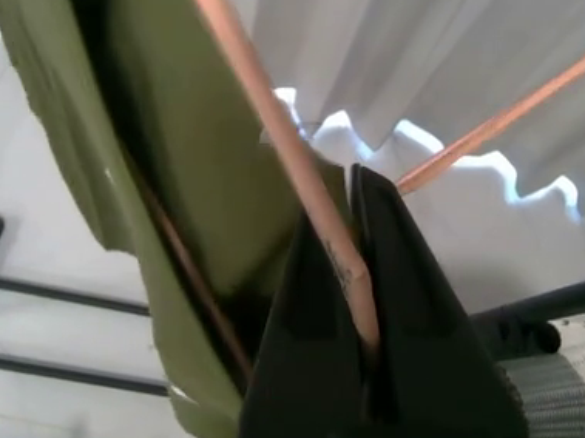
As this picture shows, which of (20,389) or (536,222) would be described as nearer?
(20,389)

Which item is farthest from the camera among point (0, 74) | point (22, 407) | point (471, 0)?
point (0, 74)

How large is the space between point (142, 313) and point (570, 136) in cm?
101.4

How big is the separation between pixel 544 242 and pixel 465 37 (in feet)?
2.11

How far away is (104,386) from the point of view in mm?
984

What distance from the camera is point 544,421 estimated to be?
92.7 centimetres

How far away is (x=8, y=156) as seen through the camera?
1092 mm

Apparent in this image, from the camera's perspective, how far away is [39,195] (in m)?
1.08

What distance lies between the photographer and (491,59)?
0.96 metres

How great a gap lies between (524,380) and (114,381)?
787mm

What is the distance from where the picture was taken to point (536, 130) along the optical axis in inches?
45.13

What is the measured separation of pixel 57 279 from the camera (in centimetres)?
103.1

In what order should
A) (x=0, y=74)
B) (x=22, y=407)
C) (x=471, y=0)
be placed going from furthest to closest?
(x=0, y=74) > (x=22, y=407) > (x=471, y=0)

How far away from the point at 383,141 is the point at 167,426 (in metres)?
0.79

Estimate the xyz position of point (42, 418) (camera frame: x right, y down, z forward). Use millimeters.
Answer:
(-461, 368, 948)

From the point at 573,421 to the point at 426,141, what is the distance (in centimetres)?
71.1

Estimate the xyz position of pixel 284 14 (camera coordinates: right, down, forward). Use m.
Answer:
(-0.015, -0.409, 0.980)

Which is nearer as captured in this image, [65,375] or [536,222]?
[65,375]

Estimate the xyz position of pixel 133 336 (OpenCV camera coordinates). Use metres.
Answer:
(-0.318, 0.235, 1.023)

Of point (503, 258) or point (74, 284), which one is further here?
point (503, 258)

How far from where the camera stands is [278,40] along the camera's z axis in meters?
1.06

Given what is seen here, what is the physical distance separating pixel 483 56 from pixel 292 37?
39.0 centimetres

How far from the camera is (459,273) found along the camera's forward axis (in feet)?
3.99
